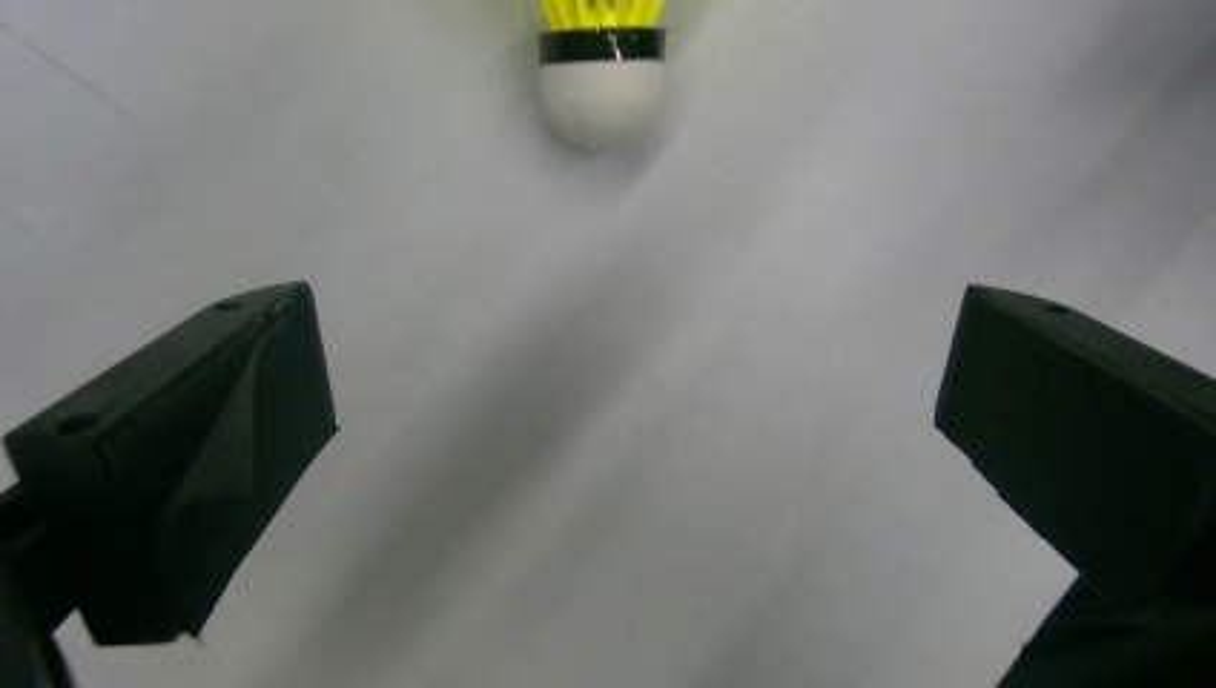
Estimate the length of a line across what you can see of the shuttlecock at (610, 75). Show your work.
Actual span: about 2.5 cm
Edge pixels: (540, 75), (663, 75)
Apparent span = 663 - 540 = 123 px
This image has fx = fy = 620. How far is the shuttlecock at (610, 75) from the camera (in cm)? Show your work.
Distance = focal length * actual span / apparent span = 620 * 2.5 / 123 = 12.6 cm
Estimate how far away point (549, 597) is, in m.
0.158
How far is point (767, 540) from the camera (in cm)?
17.0
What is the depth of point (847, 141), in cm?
16.2
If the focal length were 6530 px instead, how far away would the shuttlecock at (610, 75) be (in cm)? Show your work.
Distance = focal length * actual span / apparent span = 6530 * 2.5 / 123 = 132.7 cm
